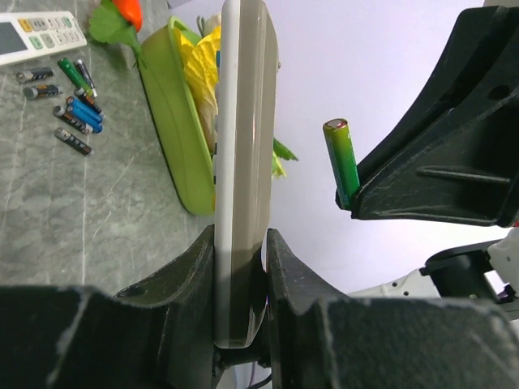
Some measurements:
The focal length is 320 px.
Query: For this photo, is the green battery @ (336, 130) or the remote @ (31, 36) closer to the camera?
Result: The green battery.
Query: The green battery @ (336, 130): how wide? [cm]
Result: 1.0 centimeters.
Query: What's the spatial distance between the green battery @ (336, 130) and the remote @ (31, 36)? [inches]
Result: 11.6 inches.
